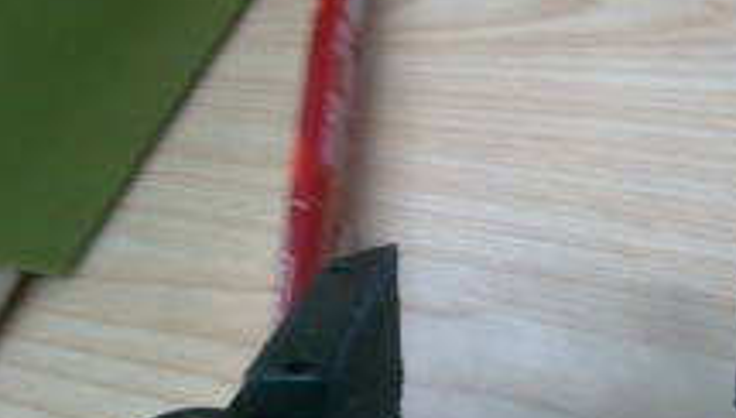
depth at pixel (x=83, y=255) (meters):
0.19
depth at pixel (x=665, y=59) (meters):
0.17
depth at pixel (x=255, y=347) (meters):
0.16
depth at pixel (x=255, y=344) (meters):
0.16
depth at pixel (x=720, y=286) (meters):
0.13
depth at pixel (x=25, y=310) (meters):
0.18
